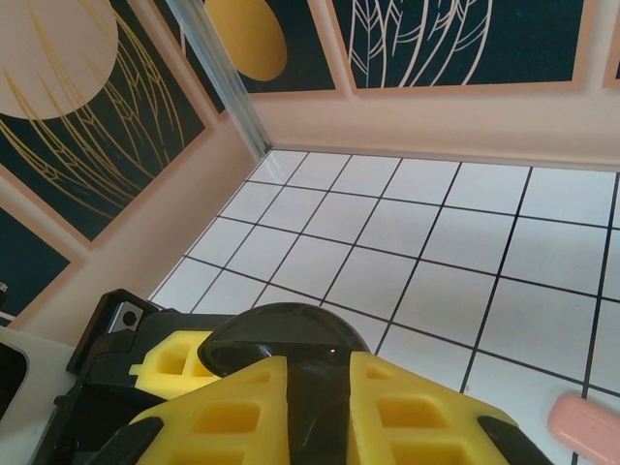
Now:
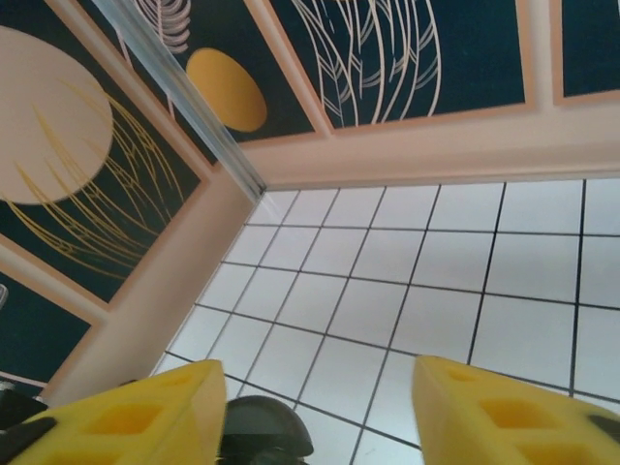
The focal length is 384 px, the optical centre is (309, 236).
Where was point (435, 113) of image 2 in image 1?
[470, 82]
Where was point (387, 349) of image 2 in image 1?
[389, 322]
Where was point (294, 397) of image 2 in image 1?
hidden
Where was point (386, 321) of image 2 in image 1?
[390, 293]
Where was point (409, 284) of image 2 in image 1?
[418, 258]
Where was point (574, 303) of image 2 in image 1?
[596, 296]
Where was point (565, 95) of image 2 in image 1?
[617, 76]
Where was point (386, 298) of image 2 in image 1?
[392, 270]
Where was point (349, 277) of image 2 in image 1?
[354, 245]
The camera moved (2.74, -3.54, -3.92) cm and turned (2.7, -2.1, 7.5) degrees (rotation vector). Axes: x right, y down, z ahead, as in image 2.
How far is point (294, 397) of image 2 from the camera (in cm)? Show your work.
Match in image 1: hidden, so can't triangulate
Depth: about 51.7 cm
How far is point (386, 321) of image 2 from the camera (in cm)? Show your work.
Match in image 1: (390, 293)
Lens distortion: small
Without the rotation = (390, 293) rotated by (-2.7, 2.1, -7.5) degrees = (414, 300)
Disparity in x = 414 - 386 = 28 px
Pixels from centre = 414 - 309 = 105 px
Depth = (focal length * move right - pixels from centre * move ahead) / disparity = (384 * 2.74 - 105 * (-3.92)) / 28 = (1052.16 - (-411.6)) / 28 = 1463.76 / 28 = 52.3 cm
